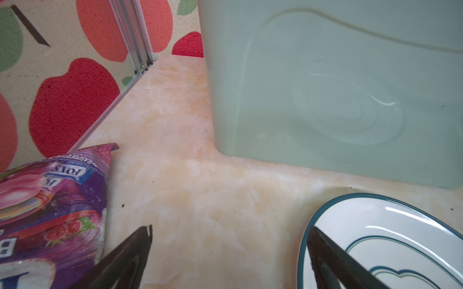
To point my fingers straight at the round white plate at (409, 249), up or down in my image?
down
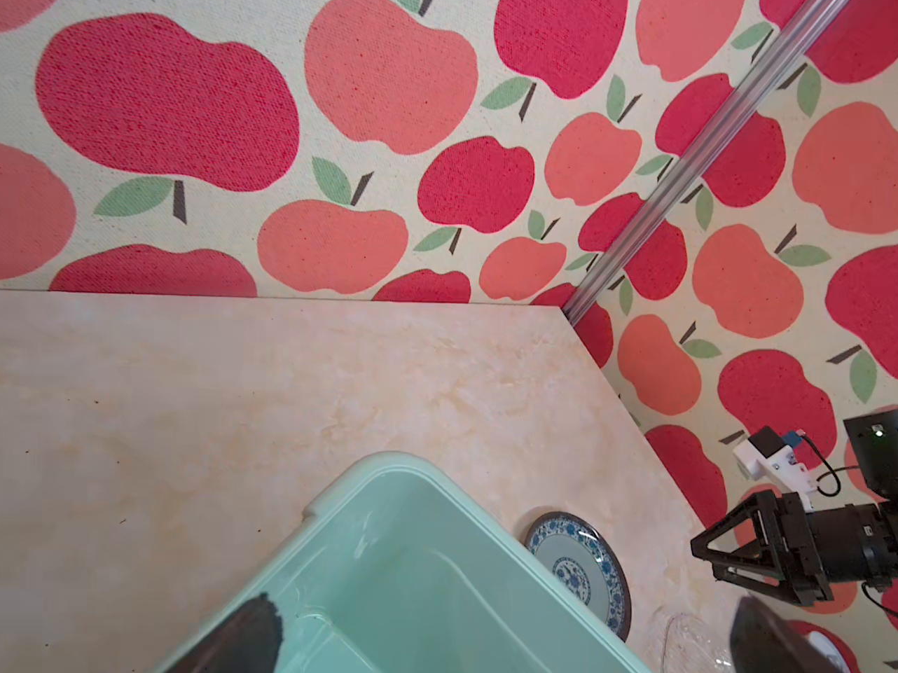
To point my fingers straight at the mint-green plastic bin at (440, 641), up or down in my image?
down
